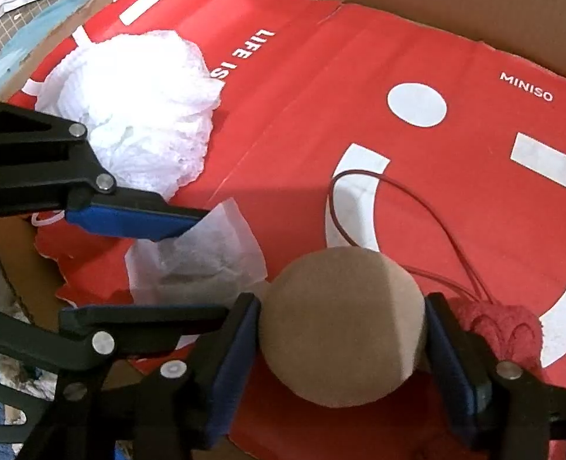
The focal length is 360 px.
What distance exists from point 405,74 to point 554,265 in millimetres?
129

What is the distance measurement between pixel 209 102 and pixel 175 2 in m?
0.14

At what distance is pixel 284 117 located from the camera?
0.18 metres

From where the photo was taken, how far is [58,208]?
118mm

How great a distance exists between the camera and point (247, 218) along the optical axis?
6.04 inches

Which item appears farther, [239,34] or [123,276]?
[239,34]

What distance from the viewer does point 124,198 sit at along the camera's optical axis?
12.1cm

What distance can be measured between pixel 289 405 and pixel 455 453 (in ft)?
0.19

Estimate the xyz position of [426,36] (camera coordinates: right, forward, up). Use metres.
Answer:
(0.088, 0.191, 0.124)

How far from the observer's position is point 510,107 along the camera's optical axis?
15.8 centimetres

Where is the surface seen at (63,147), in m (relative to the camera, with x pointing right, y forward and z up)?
(-0.087, 0.118, 0.030)

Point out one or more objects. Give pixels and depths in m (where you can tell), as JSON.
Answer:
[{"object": "round tan sponge", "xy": [341, 325], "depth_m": 0.104}, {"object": "thin red cord", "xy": [422, 201]}]

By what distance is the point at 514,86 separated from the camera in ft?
0.54

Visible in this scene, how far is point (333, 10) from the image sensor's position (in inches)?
8.59

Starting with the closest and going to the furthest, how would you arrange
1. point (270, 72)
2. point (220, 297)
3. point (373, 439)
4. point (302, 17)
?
point (373, 439) < point (220, 297) < point (270, 72) < point (302, 17)

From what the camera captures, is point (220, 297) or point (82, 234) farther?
point (82, 234)

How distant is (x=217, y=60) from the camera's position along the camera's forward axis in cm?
21.3

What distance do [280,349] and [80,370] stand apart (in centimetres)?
6.1
